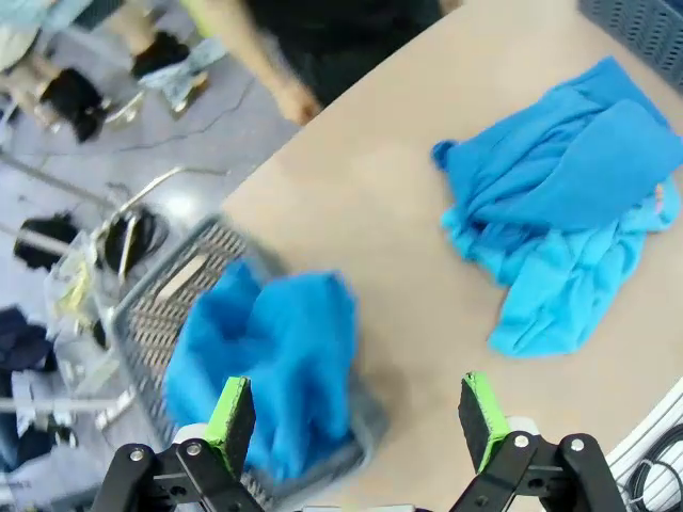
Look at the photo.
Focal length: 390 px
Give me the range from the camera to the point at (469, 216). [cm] Its depth is about 37.5 centimeters.
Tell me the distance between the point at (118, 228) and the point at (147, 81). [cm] approx 79.9 centimeters
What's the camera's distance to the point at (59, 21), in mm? About 1043 millimeters.
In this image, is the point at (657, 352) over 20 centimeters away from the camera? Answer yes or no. Yes
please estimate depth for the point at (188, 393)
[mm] Estimated at 329 millimeters.
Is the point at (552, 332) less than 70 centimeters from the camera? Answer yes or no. Yes
